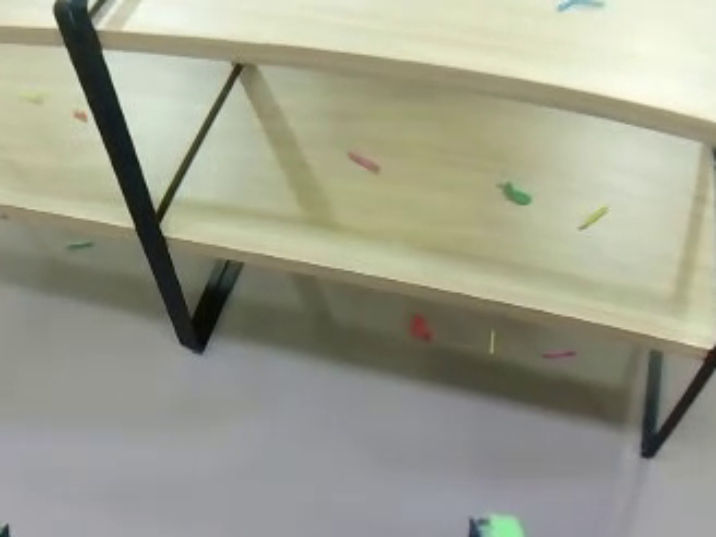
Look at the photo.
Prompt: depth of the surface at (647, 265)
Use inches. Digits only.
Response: 20.5

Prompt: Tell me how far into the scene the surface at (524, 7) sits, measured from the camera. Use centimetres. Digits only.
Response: 40.0

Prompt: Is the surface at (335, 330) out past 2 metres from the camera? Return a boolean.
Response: false

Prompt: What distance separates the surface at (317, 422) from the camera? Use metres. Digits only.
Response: 0.632

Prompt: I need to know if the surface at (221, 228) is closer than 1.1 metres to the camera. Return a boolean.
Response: true

